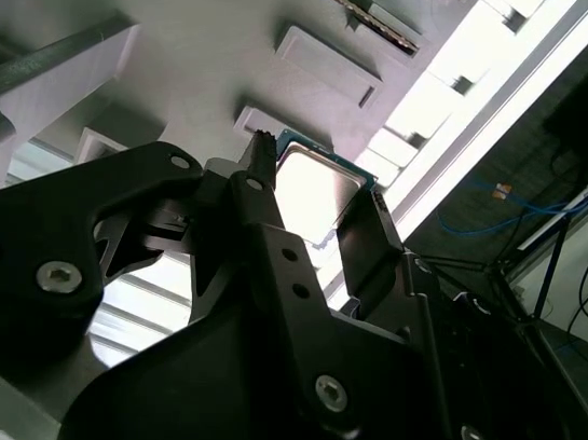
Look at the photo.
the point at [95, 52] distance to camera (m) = 0.179
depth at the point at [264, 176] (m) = 0.121
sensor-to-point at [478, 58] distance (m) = 0.235
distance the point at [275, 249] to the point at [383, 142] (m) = 0.190
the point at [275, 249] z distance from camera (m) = 0.089
